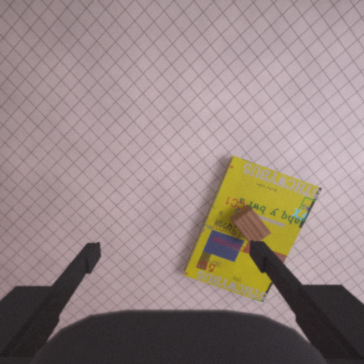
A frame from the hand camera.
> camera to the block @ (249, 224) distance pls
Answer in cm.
30.2
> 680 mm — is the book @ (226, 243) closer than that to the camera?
yes
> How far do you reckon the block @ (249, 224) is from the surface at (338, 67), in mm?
222
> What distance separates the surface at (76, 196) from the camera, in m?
0.321
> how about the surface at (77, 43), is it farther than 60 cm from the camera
no
